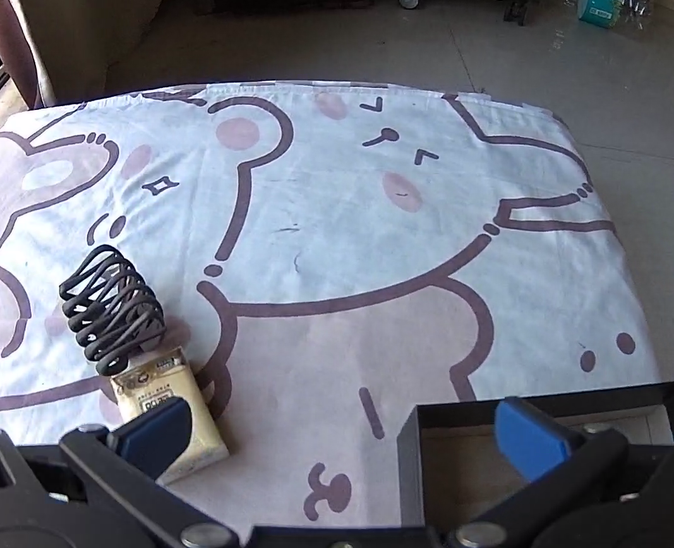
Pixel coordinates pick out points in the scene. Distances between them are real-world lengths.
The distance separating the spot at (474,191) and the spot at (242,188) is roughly 0.210 meters.
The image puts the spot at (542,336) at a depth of 0.328 meters.
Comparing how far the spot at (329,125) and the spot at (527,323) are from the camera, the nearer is the spot at (527,323).
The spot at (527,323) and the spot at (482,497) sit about 0.137 meters from each other.
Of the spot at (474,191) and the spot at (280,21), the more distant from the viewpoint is the spot at (280,21).
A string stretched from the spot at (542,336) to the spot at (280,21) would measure 0.931 meters.
